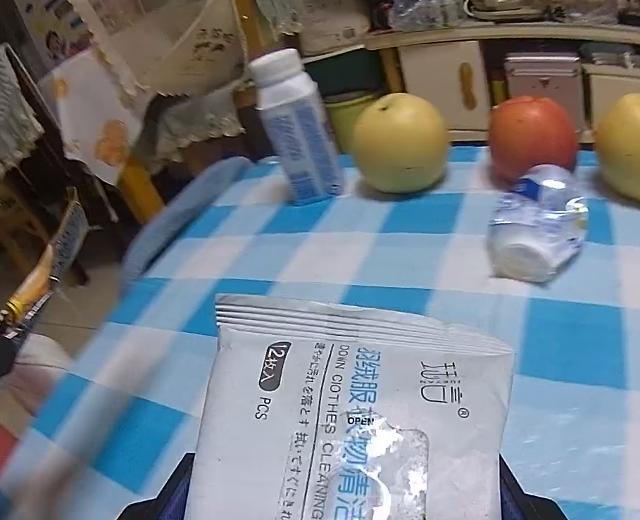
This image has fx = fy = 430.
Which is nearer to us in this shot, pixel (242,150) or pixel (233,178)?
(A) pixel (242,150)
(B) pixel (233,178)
(B)
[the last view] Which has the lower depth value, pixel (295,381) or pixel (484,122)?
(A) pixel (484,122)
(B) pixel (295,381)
(B)
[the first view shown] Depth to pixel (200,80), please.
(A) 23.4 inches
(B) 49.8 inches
(B)
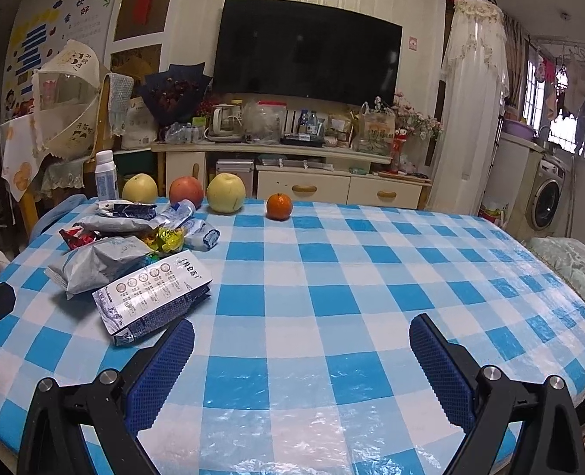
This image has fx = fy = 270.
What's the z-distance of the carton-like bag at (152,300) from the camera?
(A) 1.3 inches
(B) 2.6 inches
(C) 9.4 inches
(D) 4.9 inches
(C)
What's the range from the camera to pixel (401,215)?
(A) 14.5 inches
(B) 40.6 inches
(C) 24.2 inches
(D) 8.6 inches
(C)
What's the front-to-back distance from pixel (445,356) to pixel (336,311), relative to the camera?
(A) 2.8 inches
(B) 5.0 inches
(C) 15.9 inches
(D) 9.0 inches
(D)
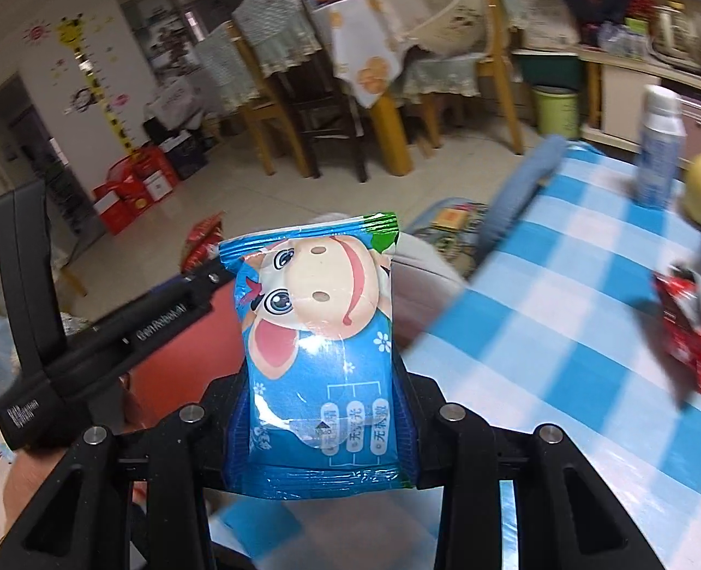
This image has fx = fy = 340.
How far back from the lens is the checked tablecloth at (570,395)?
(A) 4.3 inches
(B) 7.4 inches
(B)
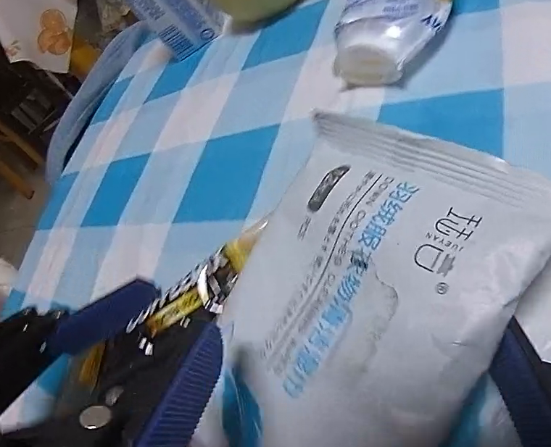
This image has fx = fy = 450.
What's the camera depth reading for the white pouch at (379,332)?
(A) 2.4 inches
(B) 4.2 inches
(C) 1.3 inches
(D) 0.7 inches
(B)
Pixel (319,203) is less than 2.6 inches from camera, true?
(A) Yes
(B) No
(B)
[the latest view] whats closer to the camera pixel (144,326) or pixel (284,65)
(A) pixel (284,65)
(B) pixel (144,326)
(B)
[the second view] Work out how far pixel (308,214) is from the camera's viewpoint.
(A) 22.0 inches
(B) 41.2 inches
(A)
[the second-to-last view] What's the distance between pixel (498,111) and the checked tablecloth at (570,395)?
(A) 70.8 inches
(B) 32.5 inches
(A)
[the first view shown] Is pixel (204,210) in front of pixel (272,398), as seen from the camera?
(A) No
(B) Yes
(A)
